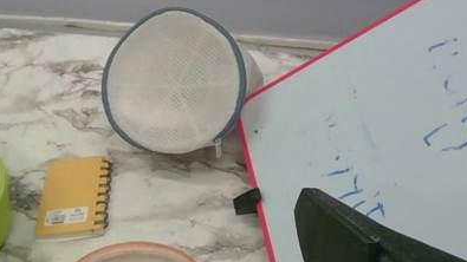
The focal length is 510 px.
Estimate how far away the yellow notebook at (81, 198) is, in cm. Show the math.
Physical span ≈ 8.2 cm
Opposite edges: (41, 198), (108, 198)
Span in the image = 108 − 41 = 67 px
Distance = focal length × physical span / span in the image = 510 × 8.2 / 67 = 62.4 cm
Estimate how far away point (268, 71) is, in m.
0.692
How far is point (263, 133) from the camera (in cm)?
55.2
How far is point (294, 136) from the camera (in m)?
0.524
